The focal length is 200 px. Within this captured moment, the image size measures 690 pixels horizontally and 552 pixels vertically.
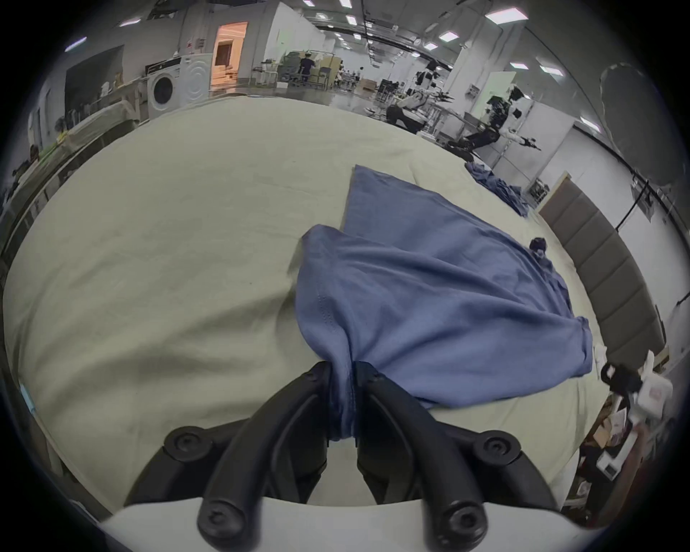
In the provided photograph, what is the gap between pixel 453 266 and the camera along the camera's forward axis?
0.193 meters

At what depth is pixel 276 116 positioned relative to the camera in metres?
0.416

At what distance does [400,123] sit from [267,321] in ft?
13.613

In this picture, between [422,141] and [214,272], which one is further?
[422,141]

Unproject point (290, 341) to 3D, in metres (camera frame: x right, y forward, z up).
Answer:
(-0.037, 0.129, -0.043)

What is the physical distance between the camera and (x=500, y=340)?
0.541 ft

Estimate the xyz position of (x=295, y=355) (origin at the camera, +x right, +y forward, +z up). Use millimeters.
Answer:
(-32, 125, -51)

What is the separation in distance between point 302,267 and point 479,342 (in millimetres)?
171

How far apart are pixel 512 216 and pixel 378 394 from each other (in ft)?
2.396

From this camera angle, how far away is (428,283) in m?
0.180

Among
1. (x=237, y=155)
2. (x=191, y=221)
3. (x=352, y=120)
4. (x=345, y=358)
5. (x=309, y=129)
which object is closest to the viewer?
(x=345, y=358)

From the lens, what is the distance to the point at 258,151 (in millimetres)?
271

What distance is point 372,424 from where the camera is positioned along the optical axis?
69 millimetres

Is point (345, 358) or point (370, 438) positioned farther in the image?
point (345, 358)

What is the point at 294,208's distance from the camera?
0.207 meters

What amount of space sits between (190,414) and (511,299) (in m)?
0.326

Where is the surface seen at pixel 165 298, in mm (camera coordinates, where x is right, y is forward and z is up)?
(-136, 114, -16)

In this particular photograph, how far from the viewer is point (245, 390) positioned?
0.104 m

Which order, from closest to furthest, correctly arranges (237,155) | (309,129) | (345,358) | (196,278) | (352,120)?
(345,358)
(196,278)
(237,155)
(309,129)
(352,120)

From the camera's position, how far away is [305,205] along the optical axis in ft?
0.704

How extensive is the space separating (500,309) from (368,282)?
153mm

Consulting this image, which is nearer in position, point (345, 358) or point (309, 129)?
point (345, 358)

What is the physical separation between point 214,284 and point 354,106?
4.928m
